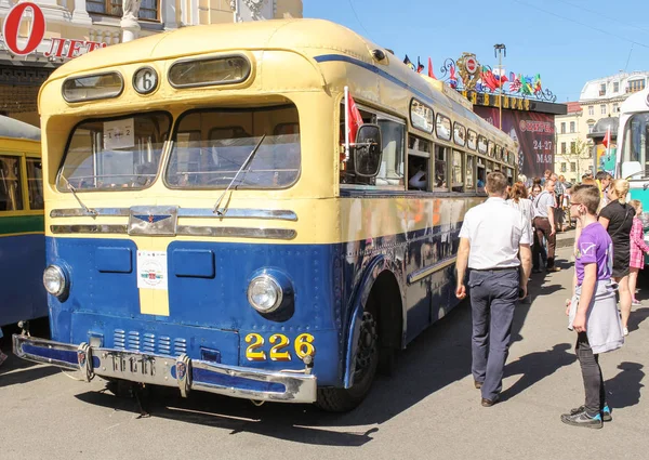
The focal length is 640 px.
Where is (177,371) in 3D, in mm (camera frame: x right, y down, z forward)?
(-953, 921, 4180)

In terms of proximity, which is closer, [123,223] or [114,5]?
[123,223]

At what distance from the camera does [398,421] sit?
4836mm

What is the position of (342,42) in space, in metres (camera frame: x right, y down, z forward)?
(0.12, -1.27, 4.36)

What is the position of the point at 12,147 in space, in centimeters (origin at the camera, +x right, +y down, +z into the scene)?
(-334, -88, 688)

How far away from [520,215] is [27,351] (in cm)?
395

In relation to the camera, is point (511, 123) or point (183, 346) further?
point (511, 123)

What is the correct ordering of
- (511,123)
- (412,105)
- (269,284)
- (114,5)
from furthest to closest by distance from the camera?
1. (511,123)
2. (114,5)
3. (412,105)
4. (269,284)

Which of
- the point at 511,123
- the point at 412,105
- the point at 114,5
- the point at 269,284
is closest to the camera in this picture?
the point at 269,284

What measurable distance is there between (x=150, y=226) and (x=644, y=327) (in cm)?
633

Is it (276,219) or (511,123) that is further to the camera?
(511,123)

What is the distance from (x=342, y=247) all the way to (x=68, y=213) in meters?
2.16

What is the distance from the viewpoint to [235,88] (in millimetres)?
4219

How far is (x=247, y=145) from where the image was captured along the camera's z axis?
4406 millimetres

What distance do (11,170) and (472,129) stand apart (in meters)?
5.62

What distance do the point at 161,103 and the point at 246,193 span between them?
92 cm

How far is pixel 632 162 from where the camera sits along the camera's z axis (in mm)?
10531

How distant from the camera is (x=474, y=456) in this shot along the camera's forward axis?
13.8 ft

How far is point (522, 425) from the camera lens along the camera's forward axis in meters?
4.76

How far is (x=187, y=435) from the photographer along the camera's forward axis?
457 cm

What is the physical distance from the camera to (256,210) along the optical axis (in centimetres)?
419

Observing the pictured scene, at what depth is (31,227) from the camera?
276 inches

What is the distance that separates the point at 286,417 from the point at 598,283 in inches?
98.3
